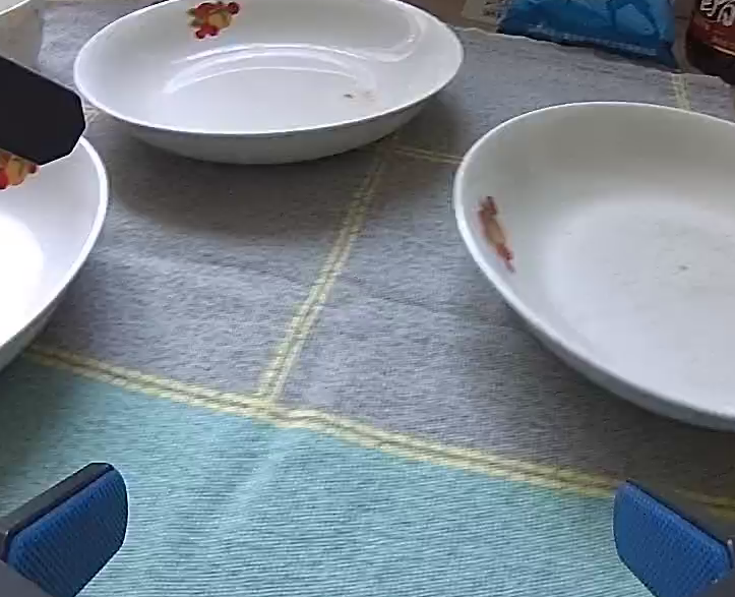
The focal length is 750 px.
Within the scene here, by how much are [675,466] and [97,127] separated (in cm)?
29.2

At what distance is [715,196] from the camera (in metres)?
0.298

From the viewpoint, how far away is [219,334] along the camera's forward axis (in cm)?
24.3

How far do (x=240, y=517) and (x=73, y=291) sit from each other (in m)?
0.112

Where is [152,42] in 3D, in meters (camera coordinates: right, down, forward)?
(-0.114, -0.136, 0.377)

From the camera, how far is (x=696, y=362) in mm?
231

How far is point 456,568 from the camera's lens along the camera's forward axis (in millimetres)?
182

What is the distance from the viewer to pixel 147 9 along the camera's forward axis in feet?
1.243

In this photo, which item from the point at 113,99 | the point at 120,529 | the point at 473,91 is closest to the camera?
the point at 120,529

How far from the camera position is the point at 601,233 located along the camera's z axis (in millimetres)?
285

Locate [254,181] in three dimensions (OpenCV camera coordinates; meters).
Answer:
(-0.047, -0.049, 0.312)

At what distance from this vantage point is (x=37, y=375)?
0.736 ft

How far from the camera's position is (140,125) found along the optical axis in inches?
11.14

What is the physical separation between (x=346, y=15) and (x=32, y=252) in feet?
0.746

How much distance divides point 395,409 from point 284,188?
123 mm

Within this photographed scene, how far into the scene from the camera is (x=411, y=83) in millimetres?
353

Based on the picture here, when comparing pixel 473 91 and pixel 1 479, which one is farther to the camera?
pixel 473 91

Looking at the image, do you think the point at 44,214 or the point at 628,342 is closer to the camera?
the point at 628,342

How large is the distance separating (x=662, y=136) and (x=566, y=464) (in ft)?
0.555

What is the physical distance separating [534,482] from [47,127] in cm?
15.4

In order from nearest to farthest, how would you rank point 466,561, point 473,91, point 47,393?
point 466,561
point 47,393
point 473,91

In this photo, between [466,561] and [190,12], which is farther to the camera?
[190,12]

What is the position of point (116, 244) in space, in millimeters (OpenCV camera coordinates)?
(-95, -20, 275)
